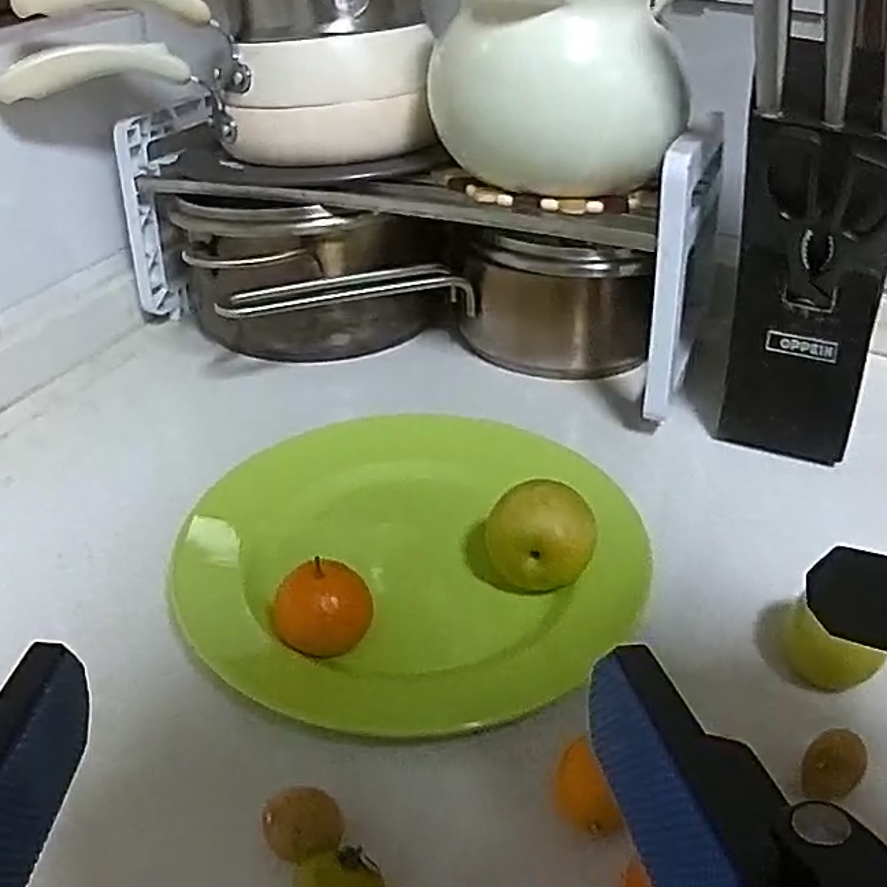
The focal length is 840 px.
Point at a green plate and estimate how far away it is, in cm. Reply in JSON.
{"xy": [418, 700], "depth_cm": 31.2}
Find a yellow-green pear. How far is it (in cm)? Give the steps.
Pixel: (541, 535)
Opposite edges: (500, 576), (581, 495)
Span in pixels = √((581 - 500)² + (576 - 495)²) = 115 px
Physical span ≈ 5.0 cm
Distance from the camera = focal length × physical span / span in pixels = 840 × 5.0 / 115 = 36.5 cm
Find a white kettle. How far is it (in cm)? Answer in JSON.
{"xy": [555, 84], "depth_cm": 40.3}
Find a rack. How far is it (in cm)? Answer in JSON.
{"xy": [678, 275], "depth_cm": 41.1}
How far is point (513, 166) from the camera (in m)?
0.44
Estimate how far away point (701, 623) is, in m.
0.35
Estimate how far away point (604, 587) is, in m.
0.35
